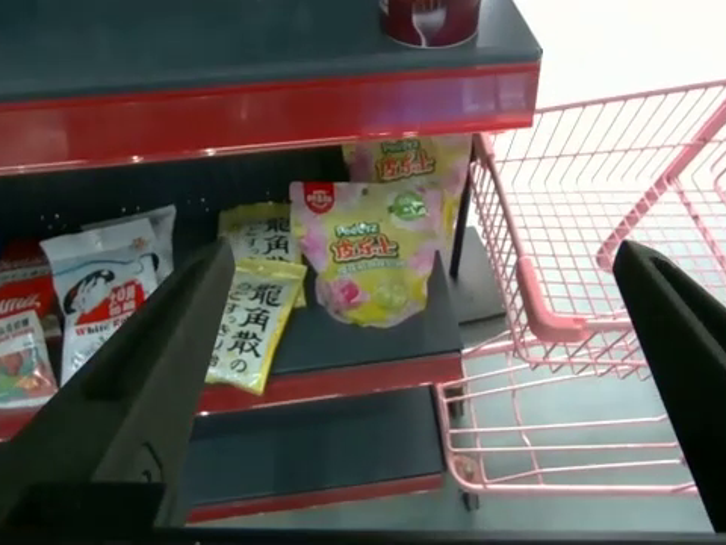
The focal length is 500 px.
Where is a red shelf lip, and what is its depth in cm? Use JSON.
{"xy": [0, 138], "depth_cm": 30.2}
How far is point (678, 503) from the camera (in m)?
0.977
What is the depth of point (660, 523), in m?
0.960
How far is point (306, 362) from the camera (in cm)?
66.1
